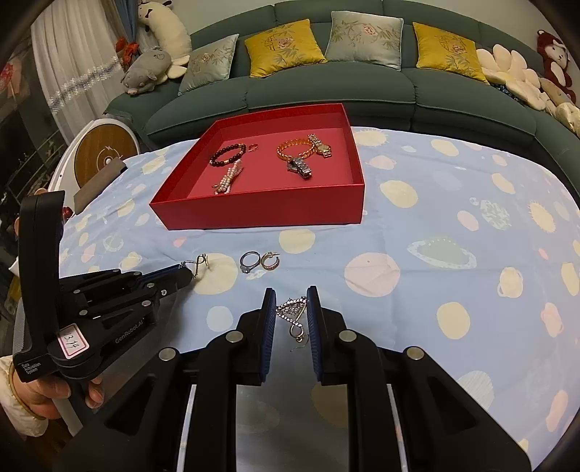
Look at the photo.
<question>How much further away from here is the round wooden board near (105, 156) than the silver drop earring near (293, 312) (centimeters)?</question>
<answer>The depth gap between the silver drop earring near (293, 312) and the farther round wooden board near (105, 156) is 68.0 cm.</answer>
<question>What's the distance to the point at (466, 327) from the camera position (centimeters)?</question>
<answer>The photo places the point at (466, 327) at a depth of 12.8 cm.</answer>
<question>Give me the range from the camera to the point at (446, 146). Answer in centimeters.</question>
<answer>The estimated depth of the point at (446, 146) from the camera is 28.9 cm.</answer>
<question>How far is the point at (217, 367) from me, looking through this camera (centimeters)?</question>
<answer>The point at (217, 367) is at a depth of 5.9 cm.</answer>
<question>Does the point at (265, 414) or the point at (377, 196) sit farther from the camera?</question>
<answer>Comparing the point at (377, 196) and the point at (265, 414), the more distant object is the point at (377, 196).</answer>
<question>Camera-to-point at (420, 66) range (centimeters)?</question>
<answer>The camera is separated from the point at (420, 66) by 75.2 cm.</answer>
